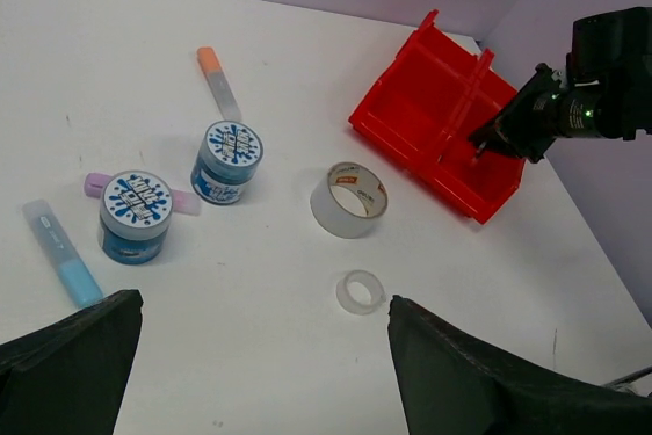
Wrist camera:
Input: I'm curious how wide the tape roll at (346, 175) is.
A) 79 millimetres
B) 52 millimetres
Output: A
